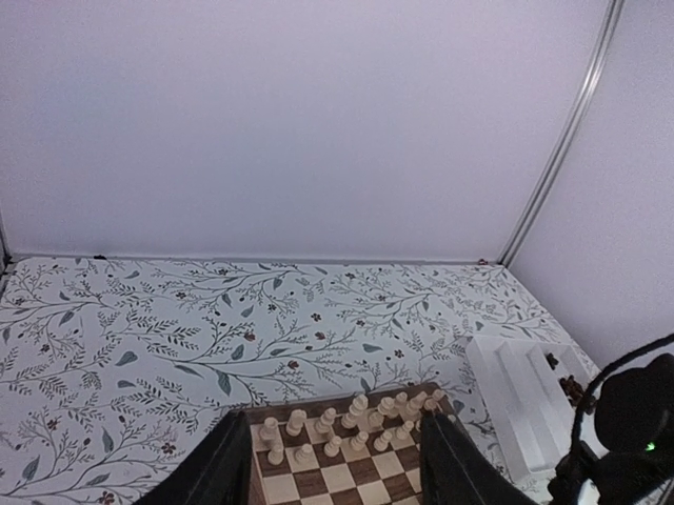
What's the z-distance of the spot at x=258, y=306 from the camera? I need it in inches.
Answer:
roughly 21.3 inches
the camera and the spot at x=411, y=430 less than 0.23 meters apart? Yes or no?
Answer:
no
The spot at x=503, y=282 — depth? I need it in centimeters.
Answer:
roughly 83.4 centimeters
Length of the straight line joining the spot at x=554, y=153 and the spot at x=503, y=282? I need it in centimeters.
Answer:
roughly 36.6 centimeters
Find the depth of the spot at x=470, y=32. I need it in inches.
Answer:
roughly 21.2 inches
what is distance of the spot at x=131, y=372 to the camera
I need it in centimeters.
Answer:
roughly 37.2 centimeters
